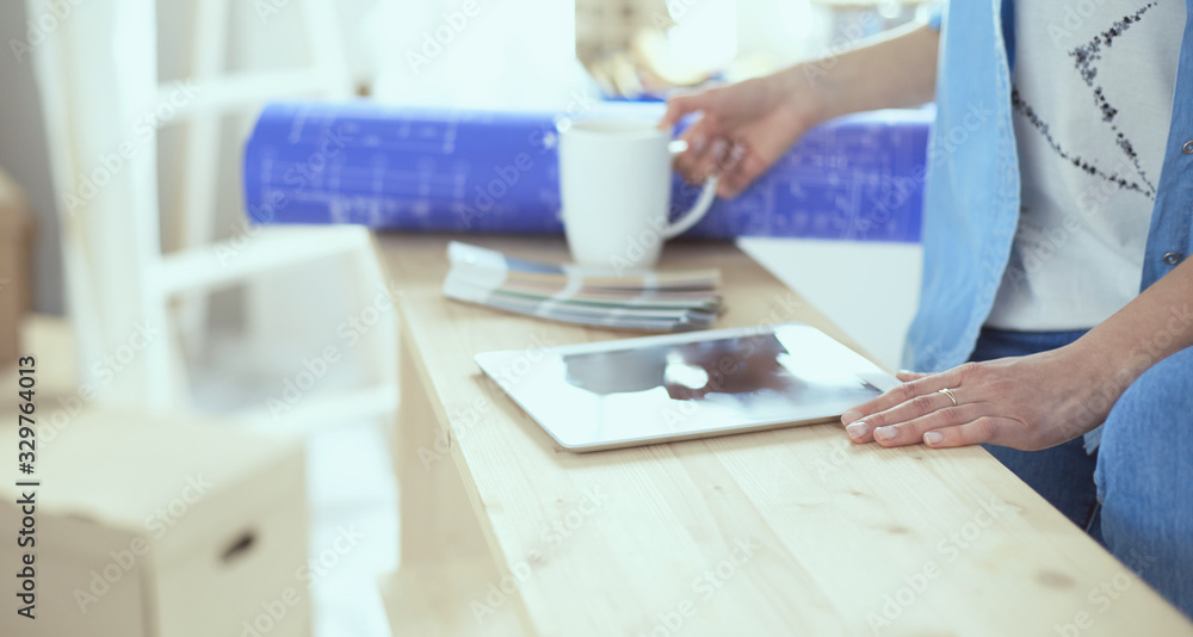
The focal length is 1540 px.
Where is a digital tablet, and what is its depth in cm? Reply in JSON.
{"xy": [687, 384], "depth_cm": 89.5}
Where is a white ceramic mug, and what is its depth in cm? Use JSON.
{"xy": [620, 191], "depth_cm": 106.1}
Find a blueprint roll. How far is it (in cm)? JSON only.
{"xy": [525, 173], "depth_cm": 112.7}
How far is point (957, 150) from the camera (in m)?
1.08
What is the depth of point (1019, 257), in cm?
106.2
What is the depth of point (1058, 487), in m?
1.04
